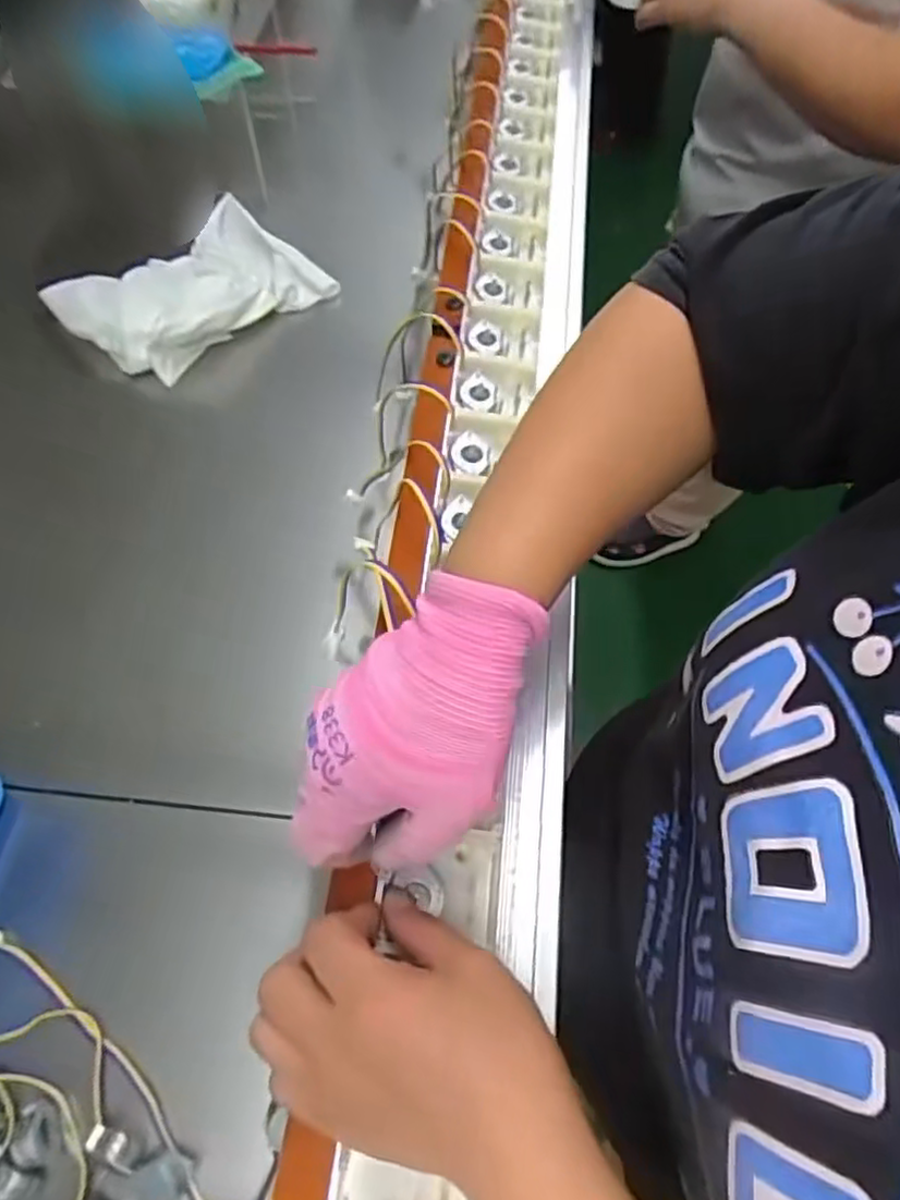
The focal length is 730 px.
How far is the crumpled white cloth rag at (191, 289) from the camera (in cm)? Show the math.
Endpoints: (40, 297), (340, 288)
Physical size ≈ 28.5 cm
Size in the image = √((340 - 40)² + (297 - 288)²) = 300 px
Depth = focal length × physical size / size in the image = 730 × 28.5 / 300 = 69.3 cm
